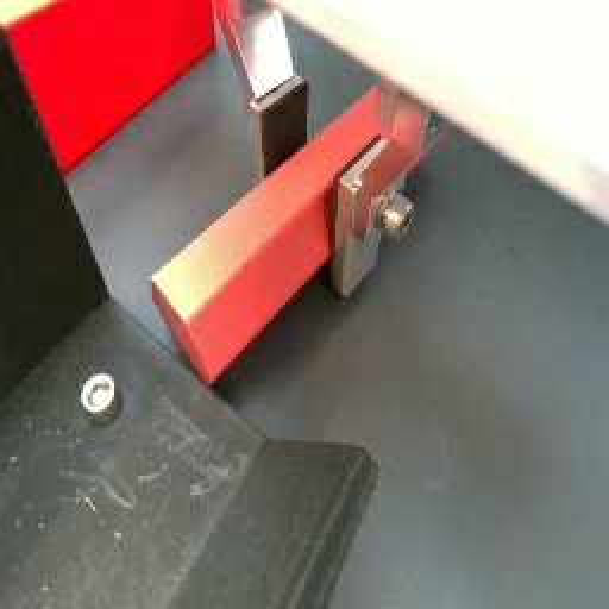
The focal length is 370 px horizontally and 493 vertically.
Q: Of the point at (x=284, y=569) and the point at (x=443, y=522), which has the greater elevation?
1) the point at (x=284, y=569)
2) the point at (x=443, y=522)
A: 1)
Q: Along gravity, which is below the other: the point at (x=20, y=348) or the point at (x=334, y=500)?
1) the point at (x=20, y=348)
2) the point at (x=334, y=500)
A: 1)
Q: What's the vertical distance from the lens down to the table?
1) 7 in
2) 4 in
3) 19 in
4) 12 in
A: 2)
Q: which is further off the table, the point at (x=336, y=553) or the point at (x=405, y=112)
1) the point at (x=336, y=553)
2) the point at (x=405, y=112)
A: 2)
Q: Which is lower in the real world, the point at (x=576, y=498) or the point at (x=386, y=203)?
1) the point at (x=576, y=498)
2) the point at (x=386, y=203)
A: 1)
